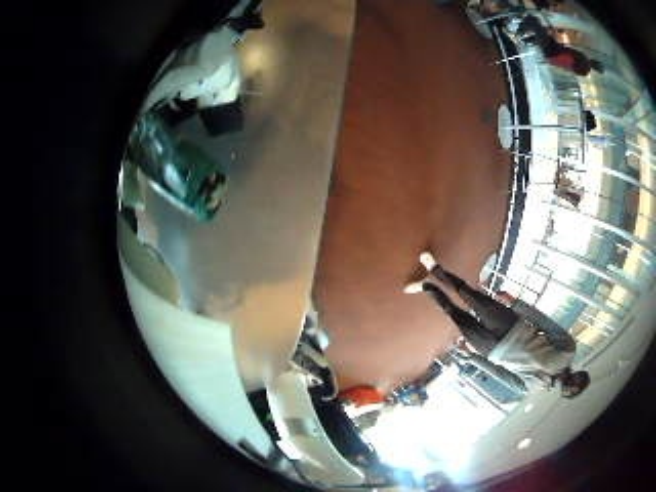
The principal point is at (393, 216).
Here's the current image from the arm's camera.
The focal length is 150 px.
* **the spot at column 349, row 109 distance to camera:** 75.1 cm
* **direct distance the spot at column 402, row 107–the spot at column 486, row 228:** 191.5 cm
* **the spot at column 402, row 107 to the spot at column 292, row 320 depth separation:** 82.0 cm
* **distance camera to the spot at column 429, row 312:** 180.7 cm
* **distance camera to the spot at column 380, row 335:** 142.3 cm
